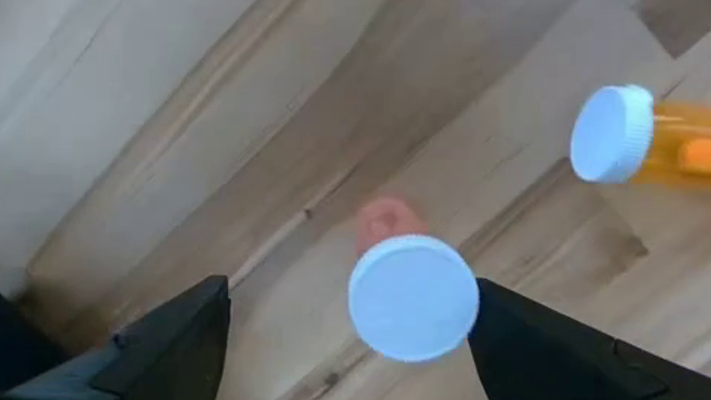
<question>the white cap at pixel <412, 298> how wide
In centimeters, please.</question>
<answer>2.5 centimeters</answer>
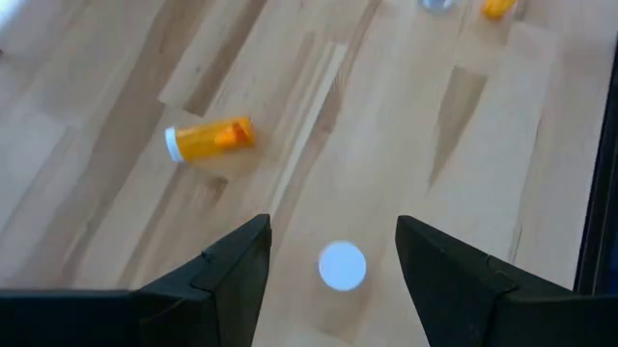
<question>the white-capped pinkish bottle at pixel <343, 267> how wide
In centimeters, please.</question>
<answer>2.7 centimeters</answer>
